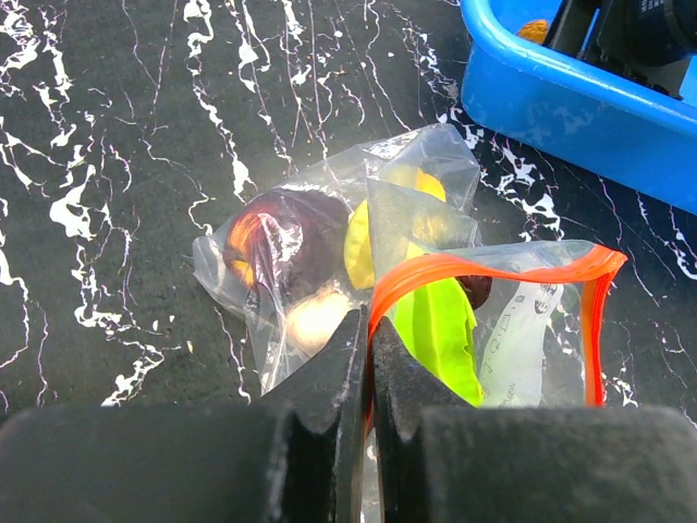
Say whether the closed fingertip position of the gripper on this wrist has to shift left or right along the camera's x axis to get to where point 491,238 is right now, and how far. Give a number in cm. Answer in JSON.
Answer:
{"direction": "right", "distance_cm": 10.9}

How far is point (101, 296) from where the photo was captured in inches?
13.50

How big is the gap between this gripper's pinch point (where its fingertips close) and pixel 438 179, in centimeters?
20.8

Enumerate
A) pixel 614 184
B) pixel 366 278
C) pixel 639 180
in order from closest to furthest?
pixel 366 278
pixel 639 180
pixel 614 184

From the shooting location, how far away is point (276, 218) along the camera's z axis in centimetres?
31.6

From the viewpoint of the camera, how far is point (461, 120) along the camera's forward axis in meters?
0.395

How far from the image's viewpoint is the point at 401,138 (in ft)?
1.133

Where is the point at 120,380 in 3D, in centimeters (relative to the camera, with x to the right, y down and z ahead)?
(-15.6, 8.2, 33.0)

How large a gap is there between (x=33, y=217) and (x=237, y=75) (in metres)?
0.187

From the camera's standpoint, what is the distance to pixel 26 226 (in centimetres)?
35.1

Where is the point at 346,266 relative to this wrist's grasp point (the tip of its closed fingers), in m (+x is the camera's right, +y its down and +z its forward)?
(-0.008, -0.017, 0.170)

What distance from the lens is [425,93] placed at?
1.308ft

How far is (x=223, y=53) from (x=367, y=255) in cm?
22.2

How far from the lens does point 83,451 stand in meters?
0.032

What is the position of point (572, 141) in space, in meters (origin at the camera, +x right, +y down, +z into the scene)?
(0.172, -0.093, 0.351)

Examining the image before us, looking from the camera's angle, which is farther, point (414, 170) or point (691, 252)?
point (691, 252)

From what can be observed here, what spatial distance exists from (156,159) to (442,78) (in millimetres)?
244

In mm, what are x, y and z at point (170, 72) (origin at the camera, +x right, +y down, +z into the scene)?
(-143, -153, 388)

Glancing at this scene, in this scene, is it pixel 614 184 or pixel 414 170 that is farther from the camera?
pixel 614 184

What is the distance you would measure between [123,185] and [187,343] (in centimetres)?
13.0

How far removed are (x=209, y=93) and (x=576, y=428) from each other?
1.325ft

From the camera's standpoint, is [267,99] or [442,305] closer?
[442,305]

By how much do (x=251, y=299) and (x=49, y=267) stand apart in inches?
5.69

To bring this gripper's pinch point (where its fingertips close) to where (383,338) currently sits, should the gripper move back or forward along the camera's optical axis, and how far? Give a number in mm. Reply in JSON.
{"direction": "back", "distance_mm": 28}

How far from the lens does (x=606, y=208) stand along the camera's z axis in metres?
0.384

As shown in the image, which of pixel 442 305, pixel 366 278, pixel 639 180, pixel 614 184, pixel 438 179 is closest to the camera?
pixel 442 305

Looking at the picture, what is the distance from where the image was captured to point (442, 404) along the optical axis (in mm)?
79
